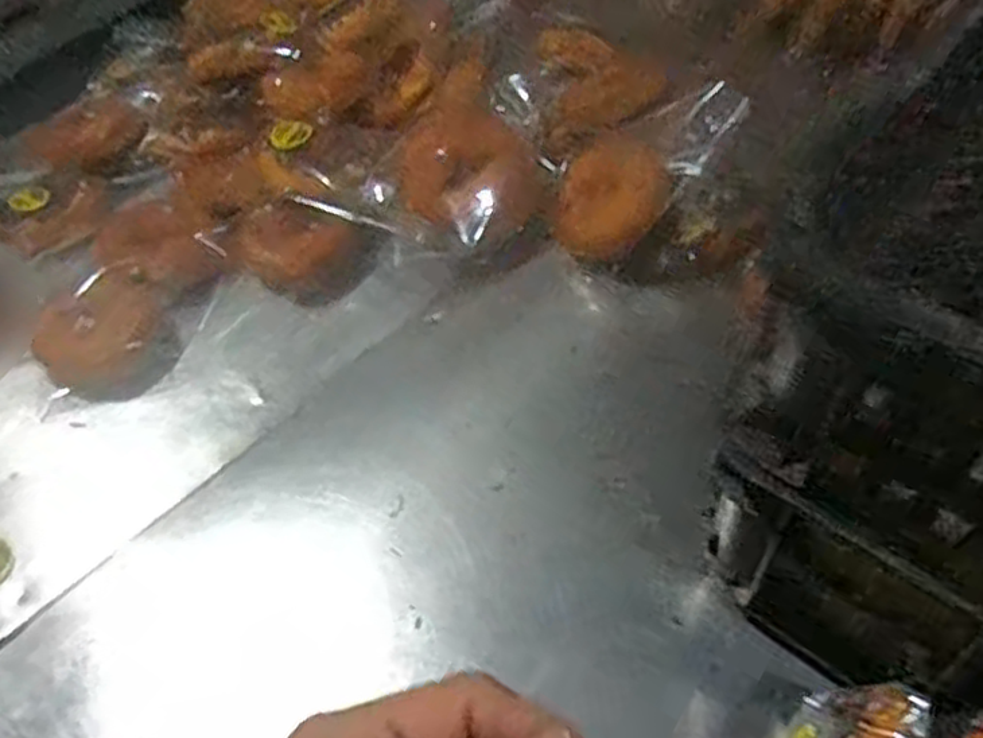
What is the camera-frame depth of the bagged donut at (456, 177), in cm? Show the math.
Edge pixels: (397, 170), (541, 170)
Actual size across the view ≈ 11.6 cm
Size in pixels = 541 - 397 = 144 px
Focal length ≈ 880 px
Distance from the camera = focal length * actual size / size in pixels = 880 * 11.6 / 144 = 70.9 cm
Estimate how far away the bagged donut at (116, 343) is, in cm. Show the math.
Edge pixels: (50, 379), (167, 301)
Actual size across the view ≈ 10.7 cm
Size in pixels = sqrt((167 - 50)^2 + (379 - 301)^2) = 141 px
Distance from the camera = focal length * actual size / size in pixels = 880 * 10.7 / 141 = 66.8 cm
